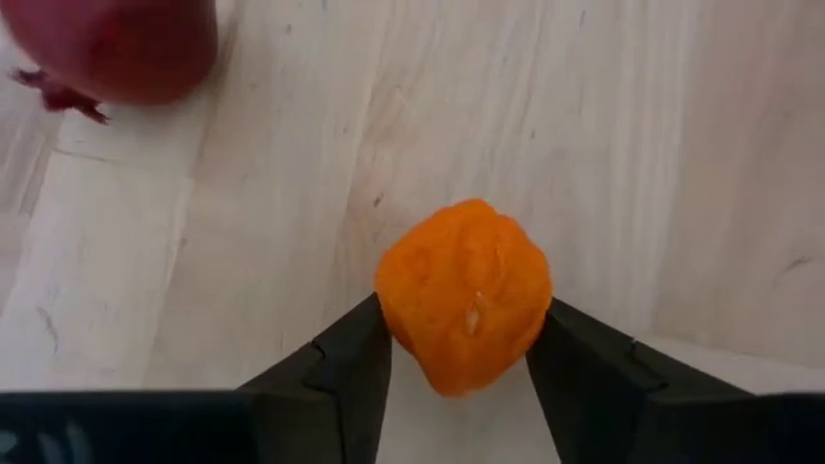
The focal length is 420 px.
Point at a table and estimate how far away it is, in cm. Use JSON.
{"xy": [670, 154], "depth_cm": 12.4}
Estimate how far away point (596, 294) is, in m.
0.120
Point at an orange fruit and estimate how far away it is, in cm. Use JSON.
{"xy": [465, 309], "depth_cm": 8.3}
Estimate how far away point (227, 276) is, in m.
0.124
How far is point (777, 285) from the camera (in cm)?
11.8
